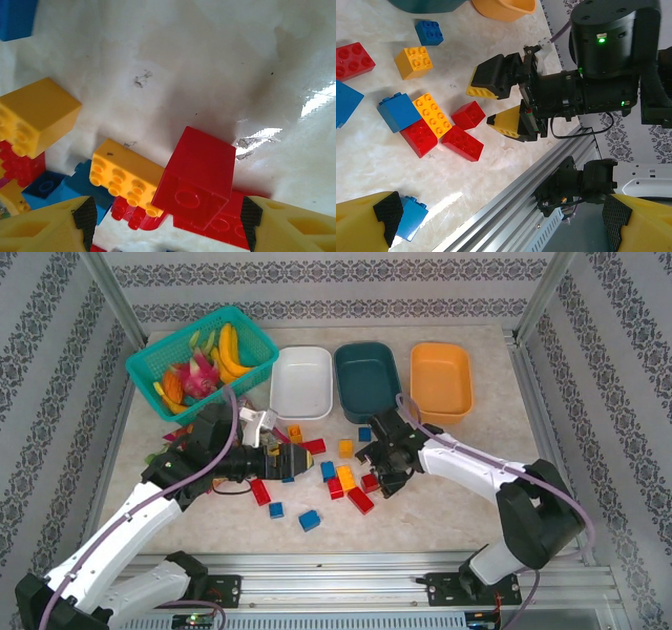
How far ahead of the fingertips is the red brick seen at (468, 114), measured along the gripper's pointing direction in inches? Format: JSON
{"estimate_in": 9}
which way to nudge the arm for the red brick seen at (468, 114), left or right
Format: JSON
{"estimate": "left"}
